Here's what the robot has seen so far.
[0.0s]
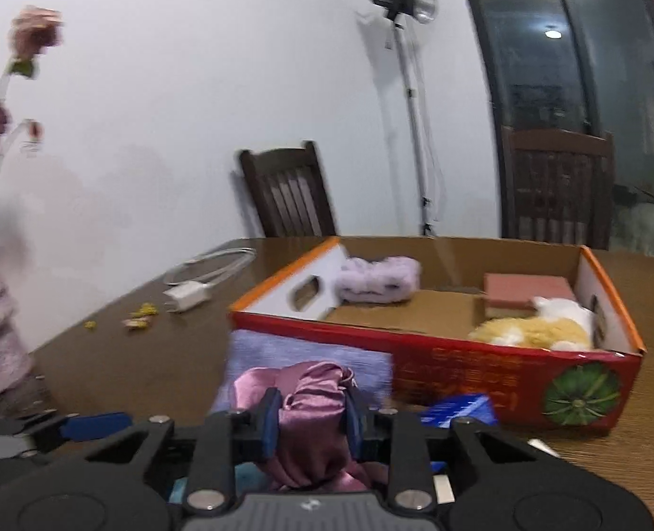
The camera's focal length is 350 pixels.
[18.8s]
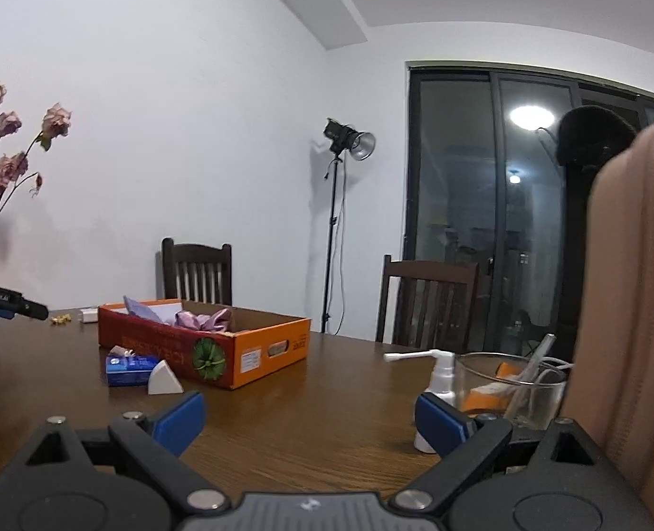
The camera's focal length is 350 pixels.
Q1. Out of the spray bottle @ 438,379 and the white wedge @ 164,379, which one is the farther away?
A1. the white wedge

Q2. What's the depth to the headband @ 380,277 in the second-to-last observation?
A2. 16.2 in

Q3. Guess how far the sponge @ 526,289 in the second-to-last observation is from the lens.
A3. 13.1 in

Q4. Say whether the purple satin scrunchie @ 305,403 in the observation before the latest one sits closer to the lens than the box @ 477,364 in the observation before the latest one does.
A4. yes

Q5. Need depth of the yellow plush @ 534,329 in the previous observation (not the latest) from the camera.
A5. 8.9 in

